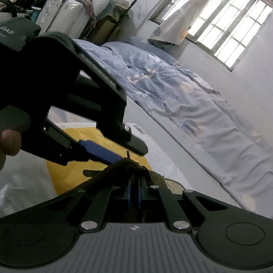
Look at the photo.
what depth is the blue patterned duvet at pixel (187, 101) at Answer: Its depth is about 74.9 cm.
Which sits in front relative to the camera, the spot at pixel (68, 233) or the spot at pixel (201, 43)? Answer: The spot at pixel (68, 233) is closer.
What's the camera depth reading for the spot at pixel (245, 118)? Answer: Estimated at 91.5 cm.
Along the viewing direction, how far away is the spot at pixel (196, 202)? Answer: I'd say 7.1 cm.
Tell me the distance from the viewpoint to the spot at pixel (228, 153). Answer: Estimated at 65.4 cm.
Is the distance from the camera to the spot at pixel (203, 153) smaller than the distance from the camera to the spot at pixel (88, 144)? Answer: no
